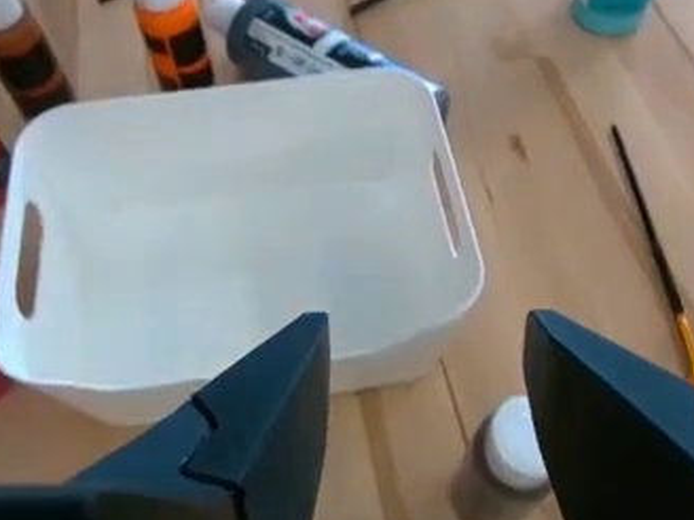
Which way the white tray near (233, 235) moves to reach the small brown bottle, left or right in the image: right.
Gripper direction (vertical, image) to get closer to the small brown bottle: down.
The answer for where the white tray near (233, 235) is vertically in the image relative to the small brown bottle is up.
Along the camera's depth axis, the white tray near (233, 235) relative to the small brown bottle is farther.
